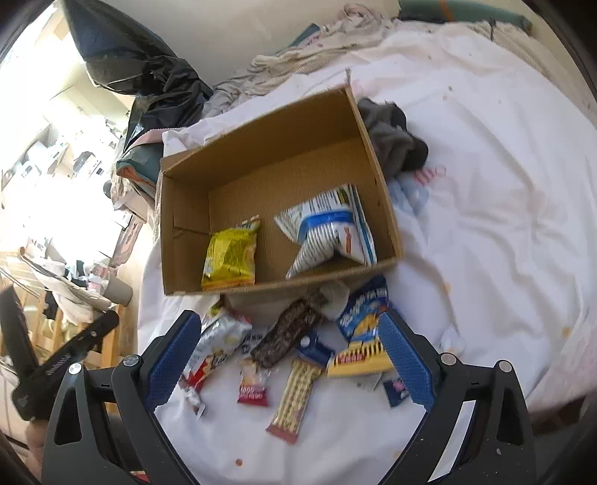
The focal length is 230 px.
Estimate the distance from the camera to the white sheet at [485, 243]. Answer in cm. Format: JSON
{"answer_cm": 18.5}
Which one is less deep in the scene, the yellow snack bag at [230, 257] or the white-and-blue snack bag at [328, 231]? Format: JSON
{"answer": "white-and-blue snack bag"}
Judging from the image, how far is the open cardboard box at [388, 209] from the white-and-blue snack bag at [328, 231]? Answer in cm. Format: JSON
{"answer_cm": 7.0}
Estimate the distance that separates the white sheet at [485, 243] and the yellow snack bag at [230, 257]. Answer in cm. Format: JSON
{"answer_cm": 31.1}
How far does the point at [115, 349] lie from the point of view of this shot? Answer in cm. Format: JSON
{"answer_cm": 105.5}
